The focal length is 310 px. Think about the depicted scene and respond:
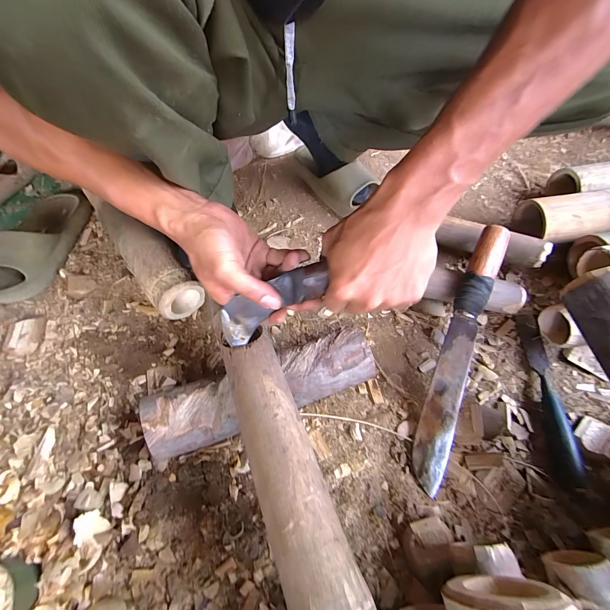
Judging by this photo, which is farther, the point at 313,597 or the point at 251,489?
the point at 251,489

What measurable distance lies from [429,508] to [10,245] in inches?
26.78

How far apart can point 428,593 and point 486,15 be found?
0.55 meters

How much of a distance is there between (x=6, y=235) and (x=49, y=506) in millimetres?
409

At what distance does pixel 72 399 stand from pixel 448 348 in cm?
48.8

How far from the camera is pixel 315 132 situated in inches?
20.33

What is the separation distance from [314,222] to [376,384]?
31.2cm

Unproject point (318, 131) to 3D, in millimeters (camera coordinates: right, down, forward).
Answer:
(23, -288, 512)

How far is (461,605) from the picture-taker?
0.20 meters

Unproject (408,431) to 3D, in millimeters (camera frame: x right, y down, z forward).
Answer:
(125, 153, 374)

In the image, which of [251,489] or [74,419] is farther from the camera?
[74,419]

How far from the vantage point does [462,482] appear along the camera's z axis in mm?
346

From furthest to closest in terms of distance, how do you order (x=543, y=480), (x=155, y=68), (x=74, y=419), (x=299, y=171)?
1. (x=299, y=171)
2. (x=74, y=419)
3. (x=543, y=480)
4. (x=155, y=68)

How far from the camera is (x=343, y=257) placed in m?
0.25

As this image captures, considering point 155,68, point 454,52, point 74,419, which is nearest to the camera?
point 155,68

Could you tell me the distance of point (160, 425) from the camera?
1.104ft

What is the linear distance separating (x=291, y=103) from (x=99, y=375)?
1.395 ft

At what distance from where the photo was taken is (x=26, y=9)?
0.387ft

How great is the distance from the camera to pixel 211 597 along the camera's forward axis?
300 mm

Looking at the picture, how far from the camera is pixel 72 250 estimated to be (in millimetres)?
529

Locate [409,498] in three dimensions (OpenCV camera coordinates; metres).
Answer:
(0.113, 0.210, 0.337)

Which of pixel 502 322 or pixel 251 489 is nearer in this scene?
pixel 251 489

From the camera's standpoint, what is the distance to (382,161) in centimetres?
65.5
